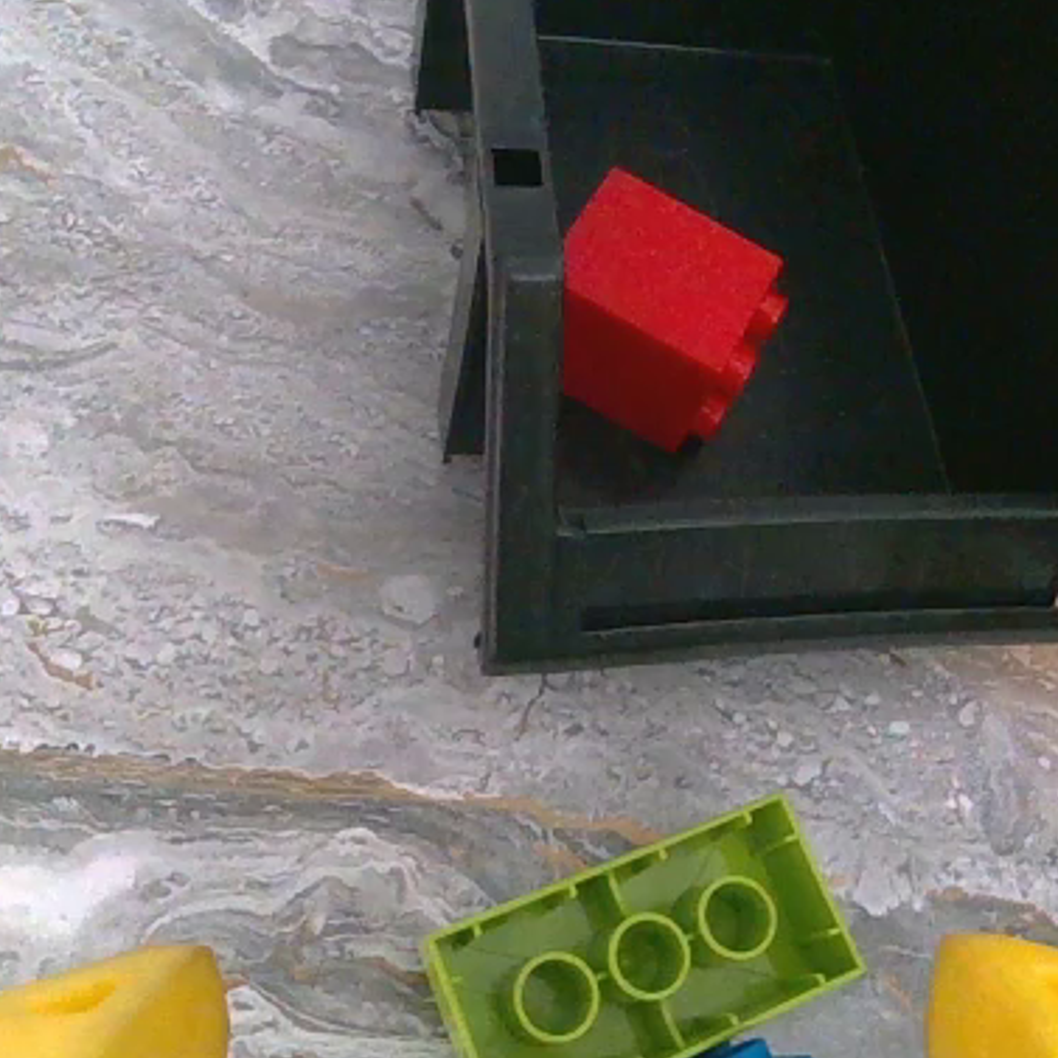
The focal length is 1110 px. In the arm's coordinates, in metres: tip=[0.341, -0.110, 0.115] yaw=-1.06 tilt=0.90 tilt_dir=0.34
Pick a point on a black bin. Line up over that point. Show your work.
Black bin: at (820, 576)
Going straight down, the gripper lands at: (457, 1047)
Gap right in the image ≈ 0.055 m
Gap up in the image ≈ 0.074 m
Image right, in the arm's axes = (cos(yaw), sin(yaw)) = (cos(-1.06), sin(-1.06)) = (0.489, -0.872)
Image up, in the arm's axes = (-sin(yaw), cos(yaw)) = (0.872, 0.489)
Move = gap right × image right + gap up × image up = 0.055 × (0.489, -0.872) + 0.074 × (0.872, 0.489) = (0.091, -0.012) m
Target = tip + move = (0.341, -0.110) + (0.091, -0.012) = (0.432, -0.122) m
Distance to move = √(0.091² + (-0.012)²) = 0.092 m
Lined up before the move (within 0.02 m)? 0.092 ≥ 0.02, so no
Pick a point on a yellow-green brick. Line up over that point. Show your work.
Yellow-green brick: at (644, 966)
Going straight down, the gripper lands at: (457, 1047)
Gap right in the image ≈ 0.029 m
Gap up in the image ≈ 0.013 m
Image right, in the arm's axes = (cos(yaw), sin(yaw)) = (cos(-1.06), sin(-1.06)) = (0.489, -0.872)
Image up, in the arm's axes = (-sin(yaw), cos(yaw)) = (0.872, 0.489)
Move = gap right × image right + gap up × image up = 0.029 × (0.489, -0.872) + 0.013 × (0.872, 0.489) = (0.026, -0.019) m
Target = tip + move = (0.341, -0.110) + (0.026, -0.019) = (0.367, -0.129) m
Distance to move = √(0.026² + (-0.019)²) = 0.032 m
Lined up before the move (within 0.02 m)? 0.032 ≥ 0.02, so no
